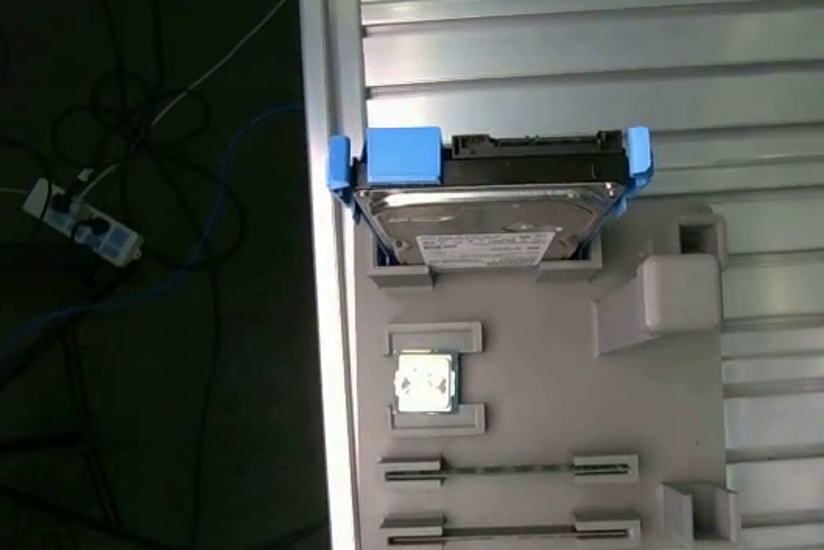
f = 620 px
The ribbed metal table at pixel (600, 56) from the white power strip at pixel (84, 225), distance?
Answer: ~1155 mm
Looking at this photo, is the ribbed metal table at pixel (600, 56) or the disk at pixel (489, 212) farther from where the picture was taken?
Answer: the ribbed metal table
Give an estimate of the overall length of the white power strip at pixel (84, 225).
Answer: ~242 mm
Tell me which of the white power strip at pixel (84, 225) and the grey fixture plate at pixel (536, 368) sits nearer to the lens.
Answer: the grey fixture plate
What's the minimum gripper opening that fits around the white power strip at pixel (84, 225)?
Answer: ~72 mm
